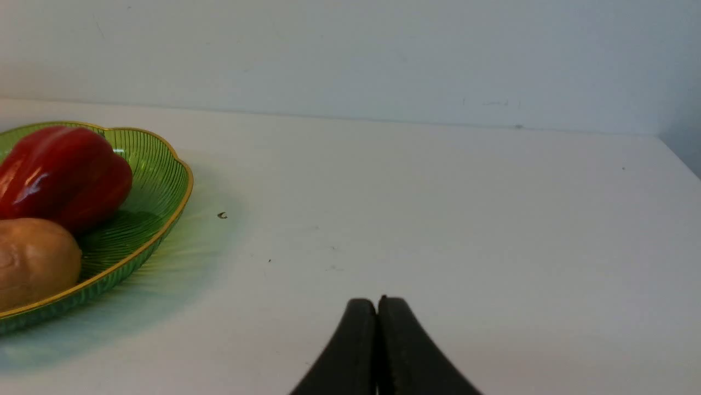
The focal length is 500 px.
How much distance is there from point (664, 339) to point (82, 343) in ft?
1.216

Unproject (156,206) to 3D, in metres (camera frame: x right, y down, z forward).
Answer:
(-0.170, 0.000, 0.415)

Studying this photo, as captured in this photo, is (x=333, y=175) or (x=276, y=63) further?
(x=276, y=63)

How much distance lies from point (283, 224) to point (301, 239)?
0.027 m

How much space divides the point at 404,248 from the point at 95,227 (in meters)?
0.247

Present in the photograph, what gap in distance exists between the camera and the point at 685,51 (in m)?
0.520

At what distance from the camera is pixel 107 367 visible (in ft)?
0.970

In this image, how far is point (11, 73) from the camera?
59.5cm

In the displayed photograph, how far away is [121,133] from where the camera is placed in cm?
46.5

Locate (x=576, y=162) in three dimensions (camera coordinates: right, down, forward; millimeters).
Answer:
(226, -46, 521)

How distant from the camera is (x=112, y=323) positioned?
1.061ft

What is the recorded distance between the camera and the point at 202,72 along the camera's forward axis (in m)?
0.575

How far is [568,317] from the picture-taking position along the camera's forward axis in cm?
34.0

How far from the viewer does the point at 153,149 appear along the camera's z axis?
455mm

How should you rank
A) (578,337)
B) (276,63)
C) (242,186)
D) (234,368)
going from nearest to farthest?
(234,368)
(578,337)
(242,186)
(276,63)

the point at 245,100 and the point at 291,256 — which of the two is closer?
the point at 291,256

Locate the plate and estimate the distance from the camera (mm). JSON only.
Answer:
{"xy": [159, 187], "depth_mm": 430}

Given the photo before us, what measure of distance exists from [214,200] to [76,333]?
16.0 centimetres
